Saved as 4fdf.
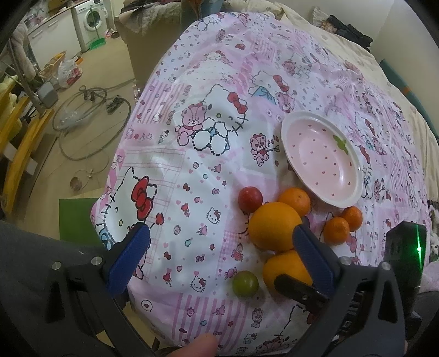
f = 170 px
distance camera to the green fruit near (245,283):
151 mm
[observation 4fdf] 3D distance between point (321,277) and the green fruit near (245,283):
113 mm
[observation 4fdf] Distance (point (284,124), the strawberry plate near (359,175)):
188 mm
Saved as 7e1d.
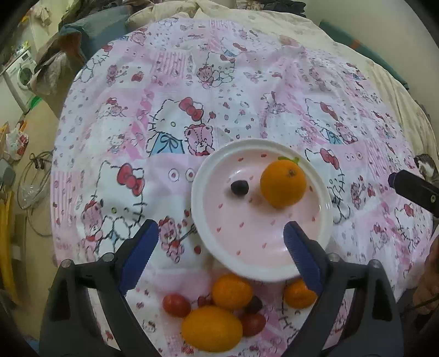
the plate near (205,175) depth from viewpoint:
213 mm
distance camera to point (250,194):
230 mm
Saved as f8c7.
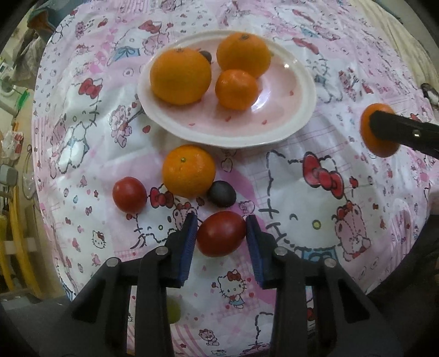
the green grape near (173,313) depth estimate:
102 mm
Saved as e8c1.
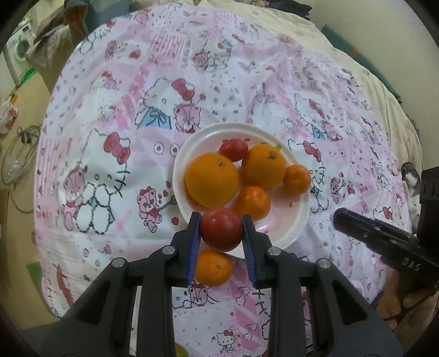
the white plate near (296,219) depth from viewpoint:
215 mm
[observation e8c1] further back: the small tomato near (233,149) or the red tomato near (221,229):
The small tomato
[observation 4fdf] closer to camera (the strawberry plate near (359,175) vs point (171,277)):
Point (171,277)
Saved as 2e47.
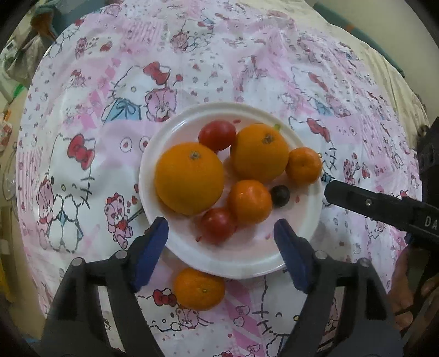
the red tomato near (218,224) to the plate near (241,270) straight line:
46 mm
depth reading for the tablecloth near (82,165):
136 mm
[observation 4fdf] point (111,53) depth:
1161 mm
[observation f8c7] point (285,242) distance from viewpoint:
135 mm
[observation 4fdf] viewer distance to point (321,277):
61 mm
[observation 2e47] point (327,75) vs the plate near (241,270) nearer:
The plate near (241,270)
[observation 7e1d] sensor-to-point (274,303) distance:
161 mm
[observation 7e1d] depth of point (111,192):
180 mm
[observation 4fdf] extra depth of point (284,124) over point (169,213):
81 mm
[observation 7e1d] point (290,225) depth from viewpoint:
99 mm
